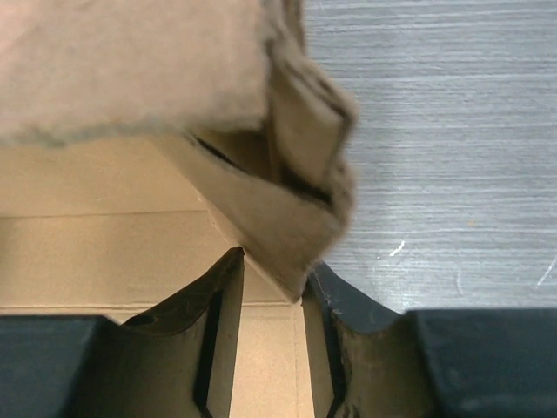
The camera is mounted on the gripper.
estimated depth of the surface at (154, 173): 8.2 inches.
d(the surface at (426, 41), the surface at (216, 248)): 7.3 inches.
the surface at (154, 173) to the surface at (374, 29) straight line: 6.5 inches.
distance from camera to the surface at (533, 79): 8.1 inches.
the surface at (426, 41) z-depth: 8.3 inches.
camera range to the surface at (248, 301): 8.7 inches.
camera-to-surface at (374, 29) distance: 8.4 inches.
